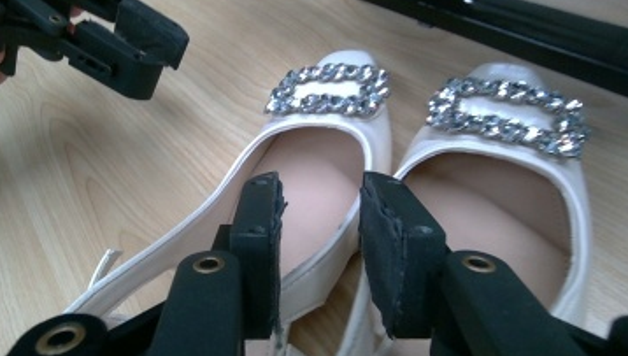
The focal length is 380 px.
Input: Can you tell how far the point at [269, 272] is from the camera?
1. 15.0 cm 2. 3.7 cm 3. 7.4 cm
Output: 3
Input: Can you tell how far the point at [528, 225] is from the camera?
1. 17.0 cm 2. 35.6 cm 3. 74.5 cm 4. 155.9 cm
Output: 1
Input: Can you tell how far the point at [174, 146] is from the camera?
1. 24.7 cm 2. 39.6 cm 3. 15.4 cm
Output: 1
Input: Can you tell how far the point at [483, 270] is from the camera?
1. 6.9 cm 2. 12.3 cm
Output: 1
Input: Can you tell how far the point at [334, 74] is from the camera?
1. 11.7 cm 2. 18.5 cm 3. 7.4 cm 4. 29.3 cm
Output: 2
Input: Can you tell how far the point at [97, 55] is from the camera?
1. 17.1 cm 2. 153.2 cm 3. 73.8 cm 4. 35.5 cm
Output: 1
